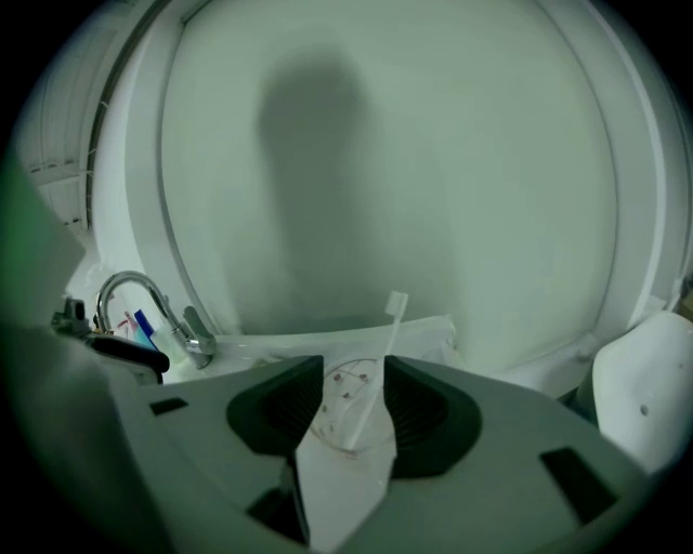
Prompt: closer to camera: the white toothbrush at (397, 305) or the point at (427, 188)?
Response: The point at (427, 188) is closer.

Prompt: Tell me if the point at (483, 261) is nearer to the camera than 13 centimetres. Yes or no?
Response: No

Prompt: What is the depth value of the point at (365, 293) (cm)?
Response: About 36 centimetres from the camera.

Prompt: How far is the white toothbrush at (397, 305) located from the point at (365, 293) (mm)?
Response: The distance is about 78 millimetres.

